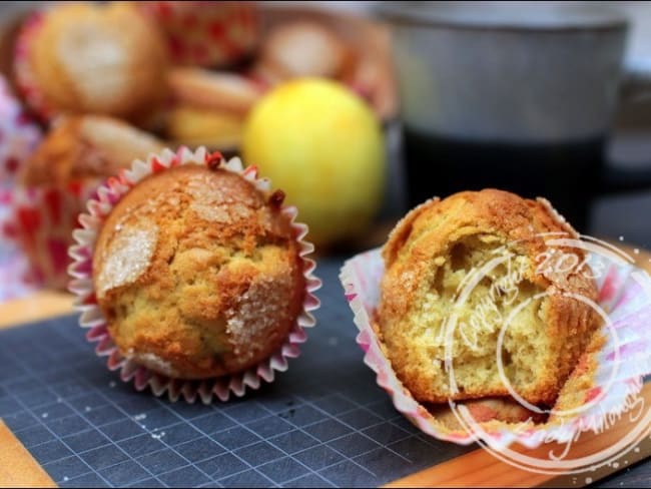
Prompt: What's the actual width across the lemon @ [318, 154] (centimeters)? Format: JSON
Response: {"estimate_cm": 5.9}

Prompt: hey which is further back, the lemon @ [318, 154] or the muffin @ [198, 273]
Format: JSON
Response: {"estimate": "lemon"}

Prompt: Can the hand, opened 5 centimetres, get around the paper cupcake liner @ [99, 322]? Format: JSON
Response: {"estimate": false}

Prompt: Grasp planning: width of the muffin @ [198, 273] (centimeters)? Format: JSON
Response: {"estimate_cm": 5.7}

